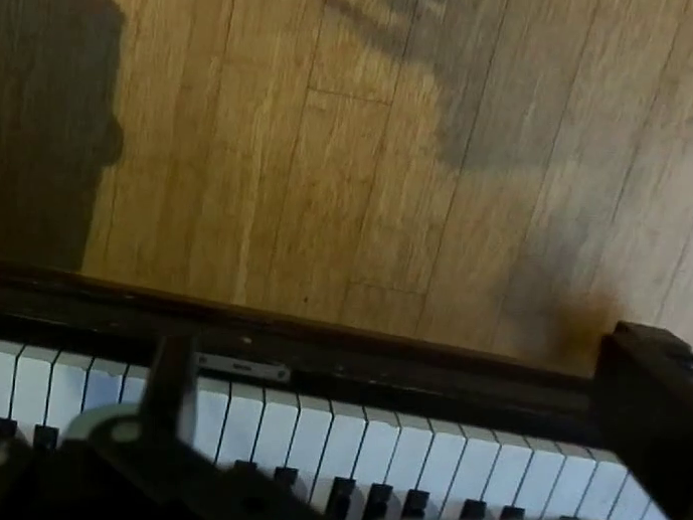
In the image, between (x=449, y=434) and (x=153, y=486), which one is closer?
(x=153, y=486)

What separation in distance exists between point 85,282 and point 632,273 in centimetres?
105.1

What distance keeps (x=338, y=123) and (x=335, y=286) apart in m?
0.28

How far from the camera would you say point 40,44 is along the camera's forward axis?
43.99 inches

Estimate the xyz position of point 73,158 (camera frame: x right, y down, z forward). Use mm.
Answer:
(-450, -168, 1177)

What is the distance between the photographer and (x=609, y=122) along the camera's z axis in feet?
4.12

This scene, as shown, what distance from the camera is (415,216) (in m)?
1.28

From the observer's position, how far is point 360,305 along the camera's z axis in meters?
1.31

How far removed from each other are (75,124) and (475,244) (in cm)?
69.8

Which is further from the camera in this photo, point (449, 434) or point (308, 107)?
point (308, 107)

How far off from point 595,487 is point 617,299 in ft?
2.84

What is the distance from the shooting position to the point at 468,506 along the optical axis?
54.0 centimetres

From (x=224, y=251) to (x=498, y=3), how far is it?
58.3cm

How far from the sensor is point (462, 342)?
136.0cm

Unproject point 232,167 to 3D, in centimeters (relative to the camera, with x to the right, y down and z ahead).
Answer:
(-19.0, -15.3, 121.4)

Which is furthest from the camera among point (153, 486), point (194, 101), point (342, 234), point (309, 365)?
point (342, 234)

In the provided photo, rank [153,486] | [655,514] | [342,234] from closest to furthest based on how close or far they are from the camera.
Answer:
[153,486], [655,514], [342,234]

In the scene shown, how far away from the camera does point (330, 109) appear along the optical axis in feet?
3.95

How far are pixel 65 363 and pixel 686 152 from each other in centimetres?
111.6

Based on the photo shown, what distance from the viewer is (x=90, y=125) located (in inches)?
45.81

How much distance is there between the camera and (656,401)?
142 mm

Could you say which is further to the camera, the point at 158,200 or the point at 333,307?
the point at 333,307

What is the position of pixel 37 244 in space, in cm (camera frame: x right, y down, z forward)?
(-53.0, -2.7, 121.3)
